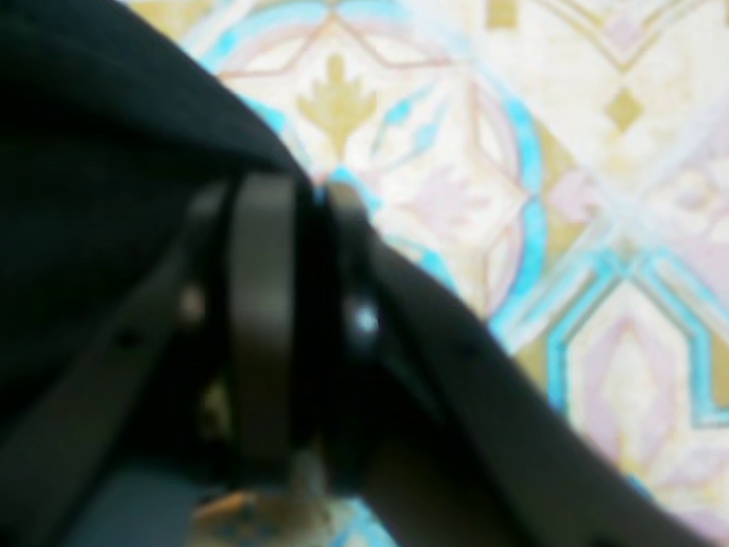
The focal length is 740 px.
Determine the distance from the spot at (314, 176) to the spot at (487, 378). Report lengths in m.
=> 0.090 metres
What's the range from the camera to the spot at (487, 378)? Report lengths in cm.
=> 7.6 centimetres
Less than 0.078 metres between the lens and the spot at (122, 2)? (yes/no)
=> No
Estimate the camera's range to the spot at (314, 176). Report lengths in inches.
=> 6.2 inches
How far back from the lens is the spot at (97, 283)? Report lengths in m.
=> 0.135 metres
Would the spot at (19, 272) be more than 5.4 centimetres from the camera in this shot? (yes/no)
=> Yes
